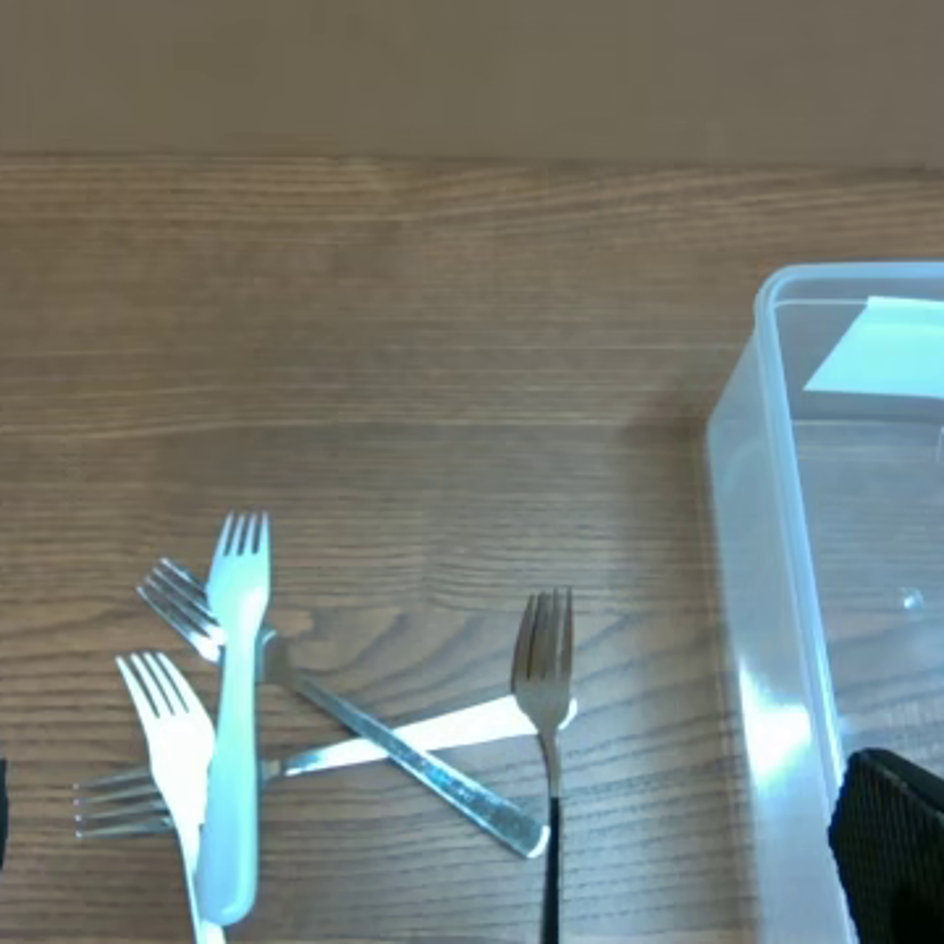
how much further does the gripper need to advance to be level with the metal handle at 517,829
Approx. 6.4 in
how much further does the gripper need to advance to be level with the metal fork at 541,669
Approx. 8.2 in
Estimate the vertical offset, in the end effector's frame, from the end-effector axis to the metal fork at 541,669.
Down: 6.1 in
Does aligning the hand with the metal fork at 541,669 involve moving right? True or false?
True
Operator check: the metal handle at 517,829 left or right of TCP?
Right
